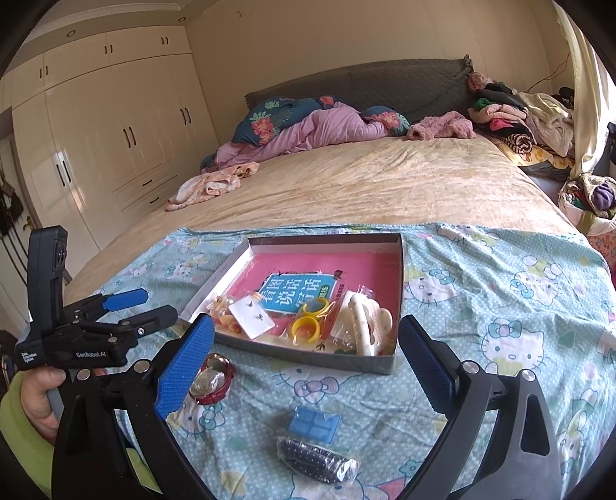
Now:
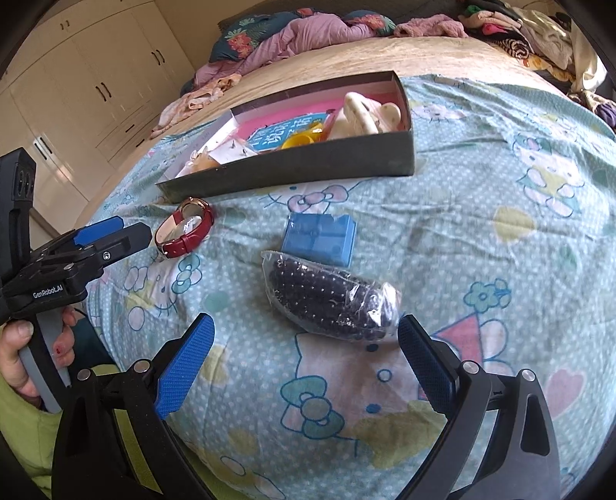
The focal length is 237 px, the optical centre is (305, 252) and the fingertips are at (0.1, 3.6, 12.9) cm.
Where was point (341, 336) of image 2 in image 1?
[320, 482]
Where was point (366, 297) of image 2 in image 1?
[337, 468]
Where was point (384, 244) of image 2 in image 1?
[357, 429]
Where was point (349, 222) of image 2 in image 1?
[335, 420]
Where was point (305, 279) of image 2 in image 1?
[302, 454]
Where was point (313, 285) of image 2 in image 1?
[307, 457]
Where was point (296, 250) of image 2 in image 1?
[298, 431]
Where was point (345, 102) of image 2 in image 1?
[349, 301]
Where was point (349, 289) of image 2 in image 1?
[328, 463]
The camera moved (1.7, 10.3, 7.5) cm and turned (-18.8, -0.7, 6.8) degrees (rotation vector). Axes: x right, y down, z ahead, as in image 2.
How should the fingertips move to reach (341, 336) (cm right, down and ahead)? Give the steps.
Match in image 1: (320, 482)
Lens distortion: too large to triangulate
Estimated depth ≈ 11.2 cm
Right of the camera ≈ 1.8 cm
Down from the camera ≈ 4.2 cm
Offset = (right, down, depth) - fingertips = (1.8, 4.2, 11.2) - (0.1, 3.6, 12.9) = (1.7, 0.6, -1.7) cm
Between the fingers? yes
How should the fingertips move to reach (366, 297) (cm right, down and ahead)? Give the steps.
Match in image 1: (337, 468)
Lens distortion: too large to triangulate
Estimated depth ≈ 11.3 cm
Right of the camera = (x - centre x) * depth / focal length = (366 - 305) * 11.3 / 237 = 2.9 cm
Down from the camera = (y - centre y) * depth / focal length = (297 - 252) * 11.3 / 237 = 2.1 cm
Offset = (right, down, depth) - fingertips = (2.9, 2.1, 11.3) - (0.1, 3.6, 12.9) = (2.8, -1.5, -1.6) cm
Between the fingers? no
